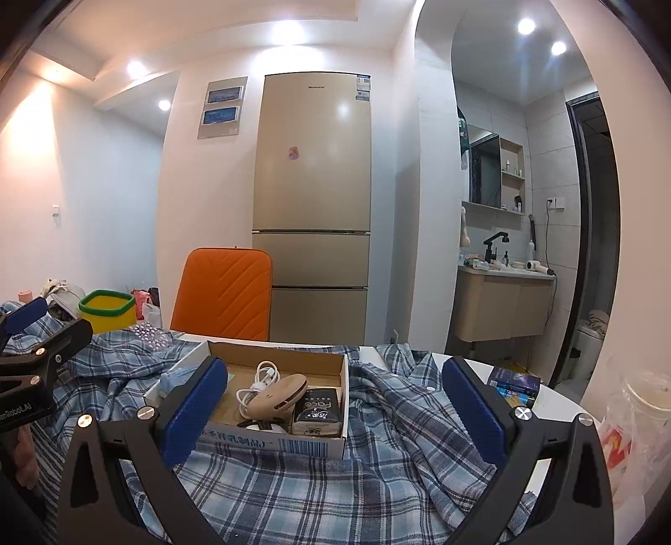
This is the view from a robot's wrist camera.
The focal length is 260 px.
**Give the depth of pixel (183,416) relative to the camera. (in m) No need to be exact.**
0.07

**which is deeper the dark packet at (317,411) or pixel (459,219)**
pixel (459,219)

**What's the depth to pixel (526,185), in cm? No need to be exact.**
156

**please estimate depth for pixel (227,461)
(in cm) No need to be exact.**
20

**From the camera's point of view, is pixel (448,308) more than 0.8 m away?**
yes

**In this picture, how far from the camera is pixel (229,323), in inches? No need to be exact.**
28

